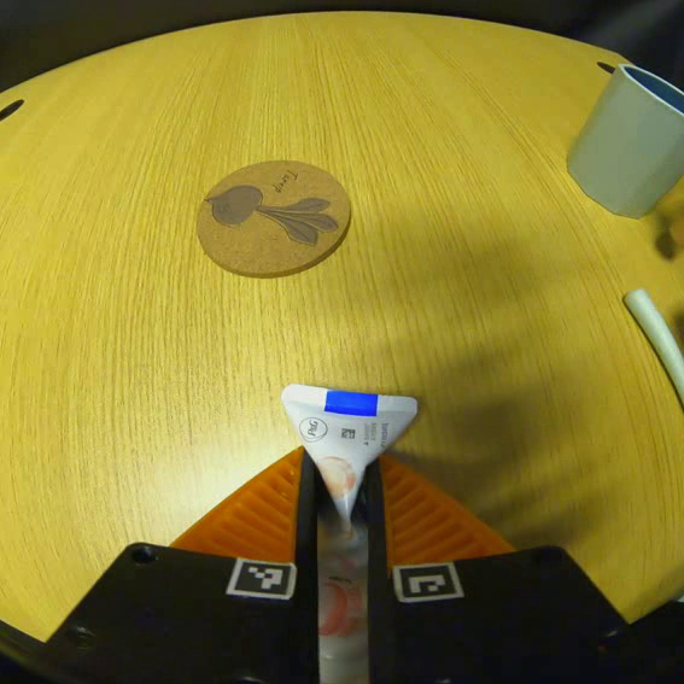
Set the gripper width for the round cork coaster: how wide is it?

The span of the round cork coaster from edge to edge is 8.1 cm.

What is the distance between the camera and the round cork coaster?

The range from the camera to the round cork coaster is 19.2 cm.

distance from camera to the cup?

Judging by eye, the cup is 14.6 cm from the camera.

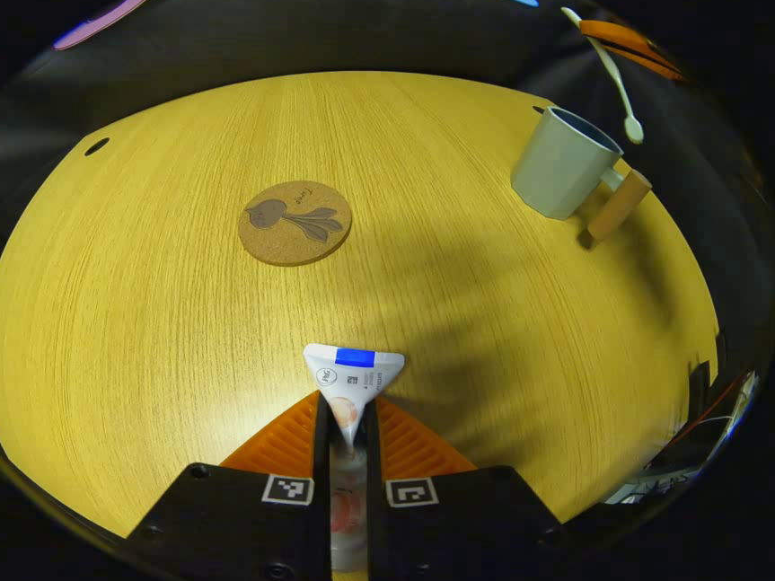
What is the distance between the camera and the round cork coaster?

The range from the camera to the round cork coaster is 20.1 cm.

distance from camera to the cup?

Judging by eye, the cup is 16.0 cm from the camera.

